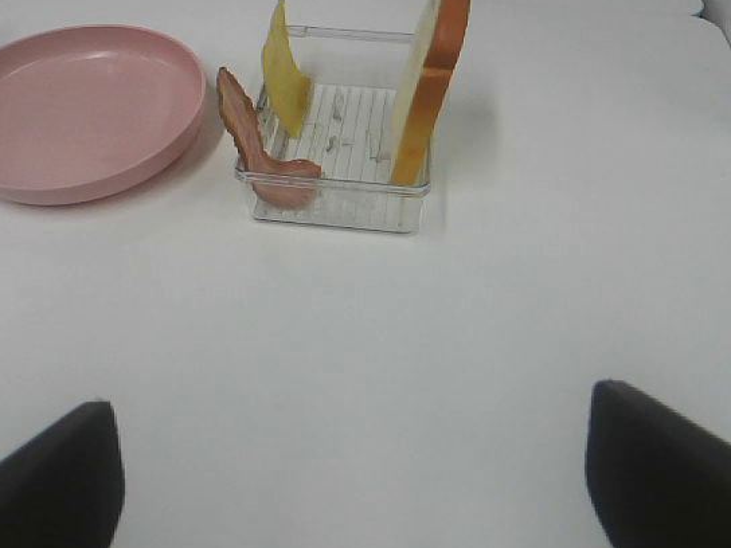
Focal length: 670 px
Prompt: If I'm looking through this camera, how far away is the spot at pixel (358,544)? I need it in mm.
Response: I'd estimate 341 mm.

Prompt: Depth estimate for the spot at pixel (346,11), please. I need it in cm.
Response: Its depth is about 66.6 cm.

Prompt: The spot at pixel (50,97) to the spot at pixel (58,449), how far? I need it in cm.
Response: My estimate is 53.6 cm.

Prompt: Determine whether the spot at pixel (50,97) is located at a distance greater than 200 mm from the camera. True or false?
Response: true

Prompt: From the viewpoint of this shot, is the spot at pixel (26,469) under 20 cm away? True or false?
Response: true

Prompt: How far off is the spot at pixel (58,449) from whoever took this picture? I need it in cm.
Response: I'd estimate 9.7 cm.

